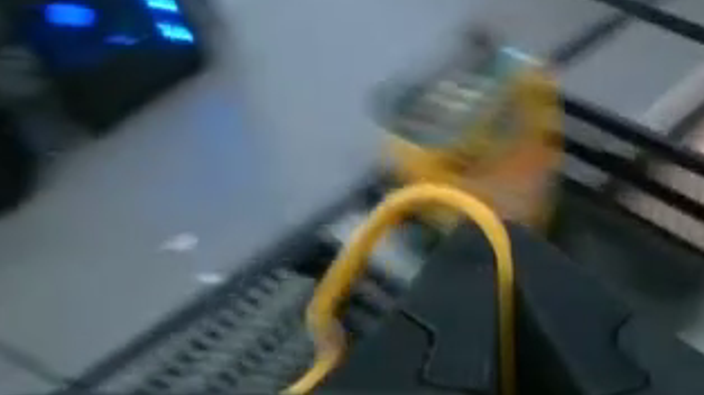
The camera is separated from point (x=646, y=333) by 7 cm.
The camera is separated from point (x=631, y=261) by 33 cm.
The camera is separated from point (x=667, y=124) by 57 cm.
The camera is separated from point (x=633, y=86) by 187 cm.
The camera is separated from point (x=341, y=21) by 252 cm.
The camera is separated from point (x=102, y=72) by 236 cm.
